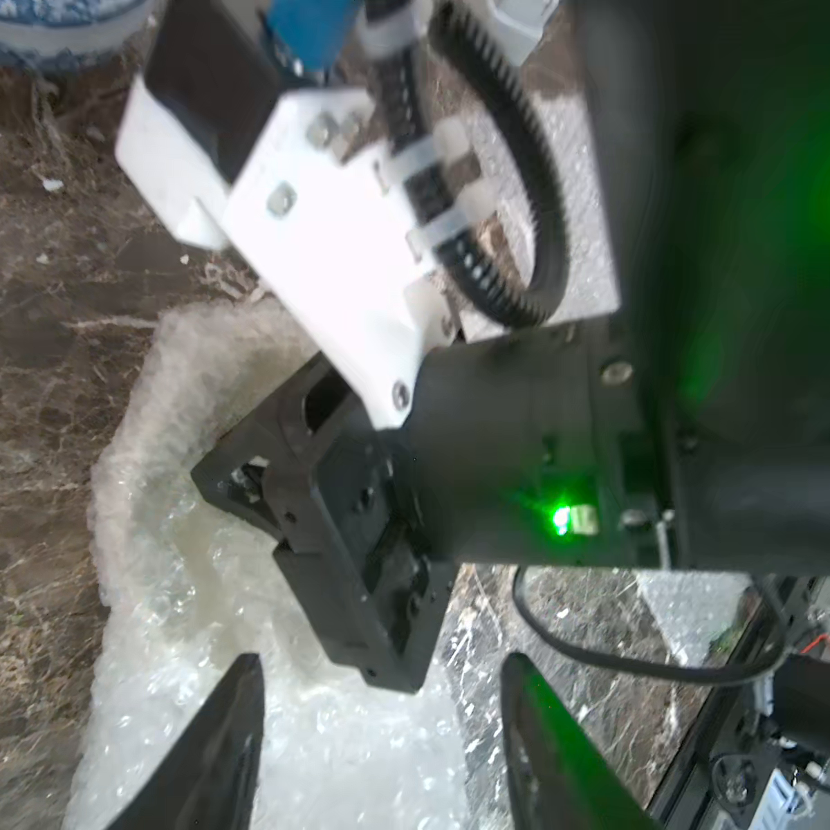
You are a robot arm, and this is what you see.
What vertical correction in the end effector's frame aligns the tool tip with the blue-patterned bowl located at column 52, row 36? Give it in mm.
Move 124mm up.
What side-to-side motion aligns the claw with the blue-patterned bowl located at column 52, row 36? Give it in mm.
Just about 111mm to the left.
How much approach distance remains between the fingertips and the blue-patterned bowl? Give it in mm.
132mm more.
